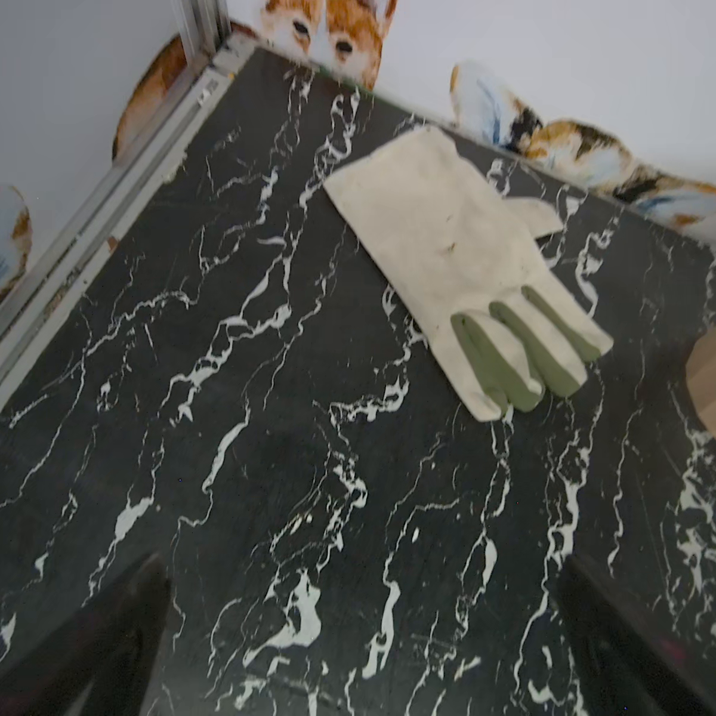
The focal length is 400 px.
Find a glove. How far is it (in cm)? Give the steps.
Location: (446, 237)
Endpoints: (399, 137), (567, 396)
Apparent span = √((567 − 399)² + (396 − 137)²) = 309 px
Real span ≈ 25.8 cm
Depth = focal length × real span / apparent span = 400 × 25.8 / 309 = 33.4 cm
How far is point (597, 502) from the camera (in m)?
0.302
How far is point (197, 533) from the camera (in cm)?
26.2
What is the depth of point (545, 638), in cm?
26.8
